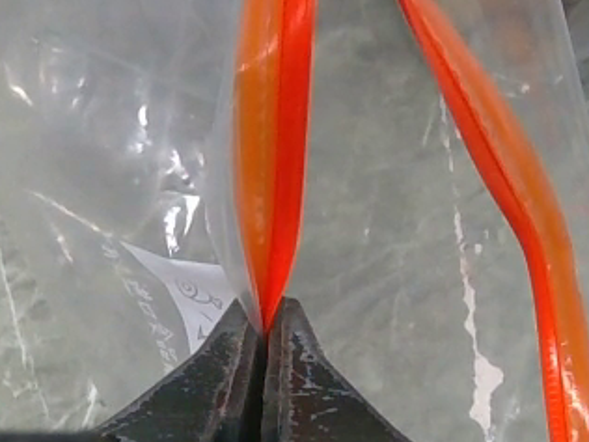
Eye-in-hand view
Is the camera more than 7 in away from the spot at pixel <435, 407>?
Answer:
Yes.
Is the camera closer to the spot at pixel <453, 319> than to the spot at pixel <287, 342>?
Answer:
No.
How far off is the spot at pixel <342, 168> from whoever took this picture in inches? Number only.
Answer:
14.1
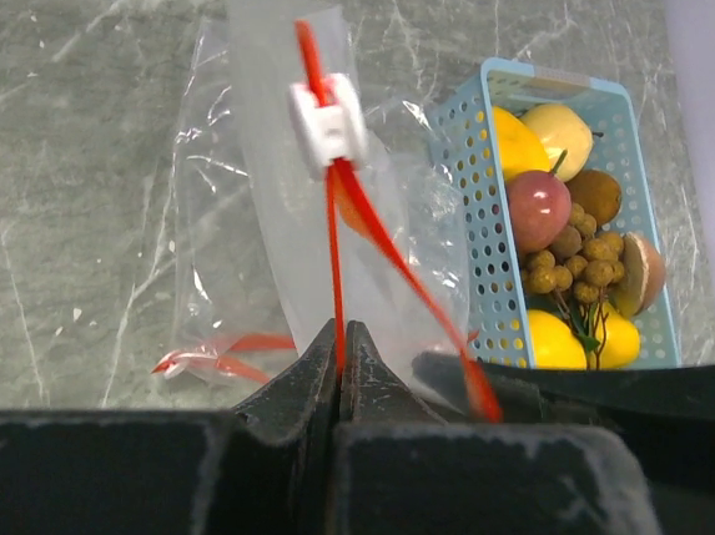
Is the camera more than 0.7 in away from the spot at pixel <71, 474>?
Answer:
Yes.
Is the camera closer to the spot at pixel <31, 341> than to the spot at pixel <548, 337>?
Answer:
Yes.
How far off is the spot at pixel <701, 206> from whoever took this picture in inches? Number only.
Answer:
29.2
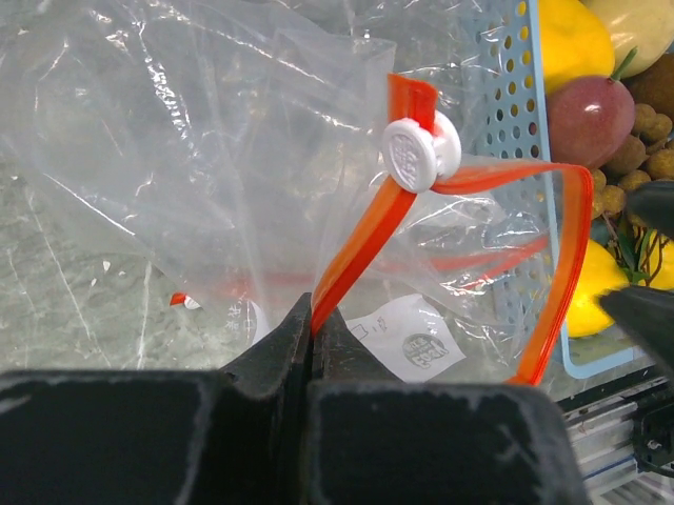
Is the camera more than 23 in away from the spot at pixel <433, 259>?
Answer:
No.
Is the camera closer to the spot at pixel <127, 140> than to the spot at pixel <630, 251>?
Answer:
Yes.
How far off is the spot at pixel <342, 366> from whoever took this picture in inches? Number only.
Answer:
3.2
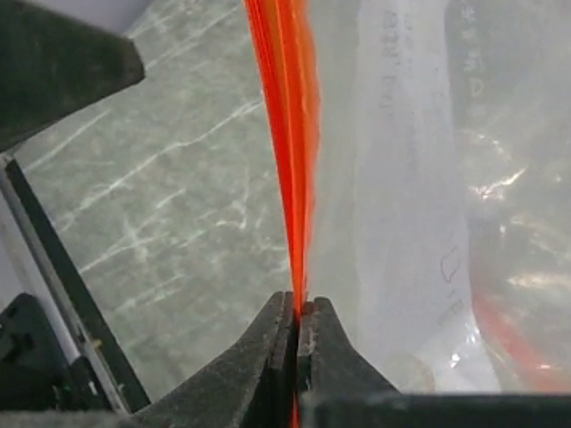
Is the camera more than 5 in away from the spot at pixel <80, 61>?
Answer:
Yes.
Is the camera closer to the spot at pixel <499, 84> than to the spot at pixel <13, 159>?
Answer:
Yes.
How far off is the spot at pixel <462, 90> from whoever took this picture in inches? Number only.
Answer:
14.5
